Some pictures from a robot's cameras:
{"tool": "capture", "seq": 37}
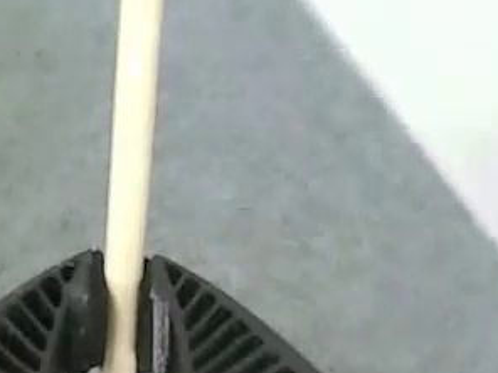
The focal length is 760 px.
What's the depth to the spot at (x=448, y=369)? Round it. The depth is 0.46 meters.
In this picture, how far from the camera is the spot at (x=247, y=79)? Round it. Around 0.47 meters.
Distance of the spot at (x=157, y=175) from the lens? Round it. About 0.42 meters from the camera.
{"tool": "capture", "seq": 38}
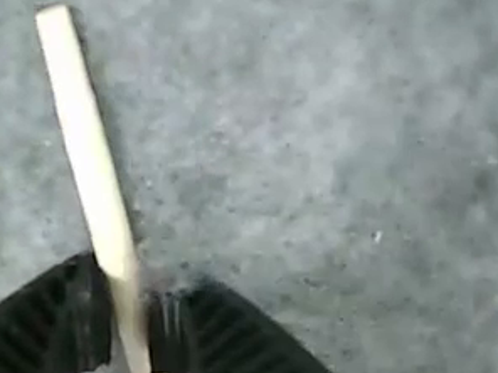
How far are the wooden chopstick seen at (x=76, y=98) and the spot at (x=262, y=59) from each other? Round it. They're about 0.03 meters apart.
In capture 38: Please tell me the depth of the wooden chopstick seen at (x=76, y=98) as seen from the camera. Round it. 0.12 meters from the camera.
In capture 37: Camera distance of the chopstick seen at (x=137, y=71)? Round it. Roughly 0.12 meters.
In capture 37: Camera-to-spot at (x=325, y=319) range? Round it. That's 0.44 meters.
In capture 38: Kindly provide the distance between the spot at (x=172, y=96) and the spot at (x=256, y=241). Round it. I'd say 0.03 meters.
